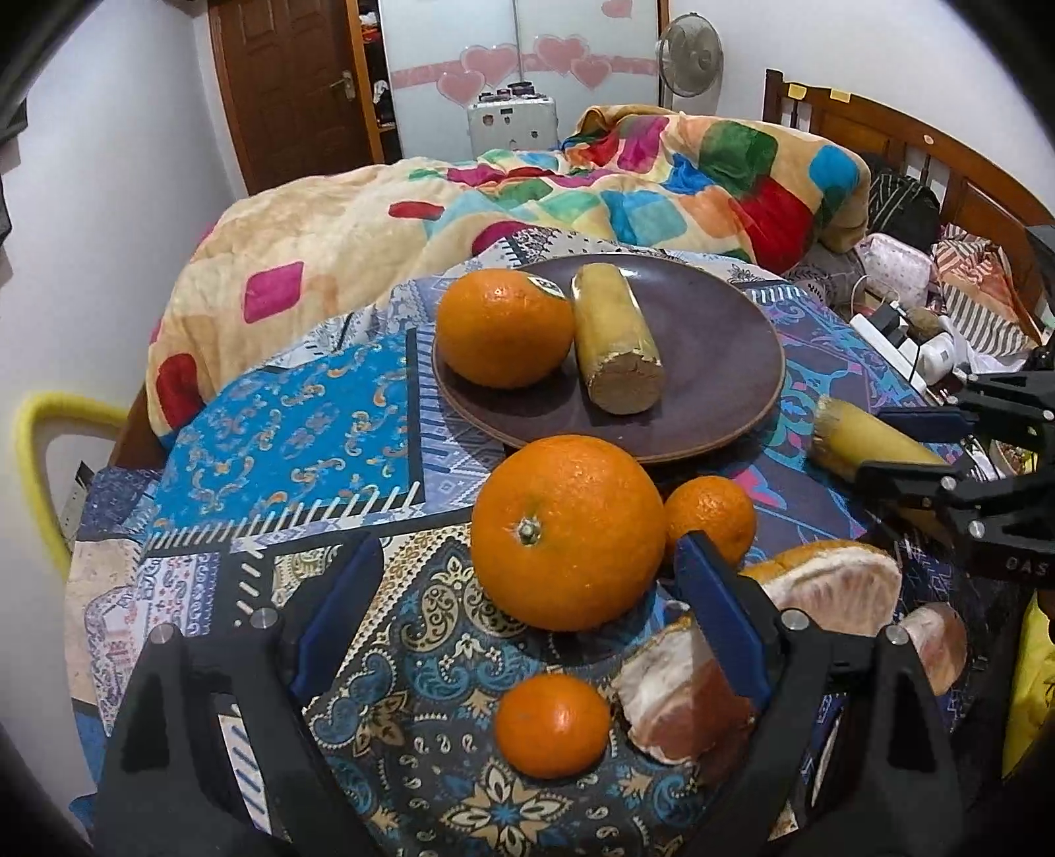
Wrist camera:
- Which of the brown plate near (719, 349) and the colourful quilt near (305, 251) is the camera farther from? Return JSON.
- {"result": "colourful quilt"}
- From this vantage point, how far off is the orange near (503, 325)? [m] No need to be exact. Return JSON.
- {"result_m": 0.17}
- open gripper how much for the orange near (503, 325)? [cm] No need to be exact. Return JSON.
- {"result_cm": 7}
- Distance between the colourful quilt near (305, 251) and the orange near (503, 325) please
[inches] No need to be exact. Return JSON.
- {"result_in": 18}
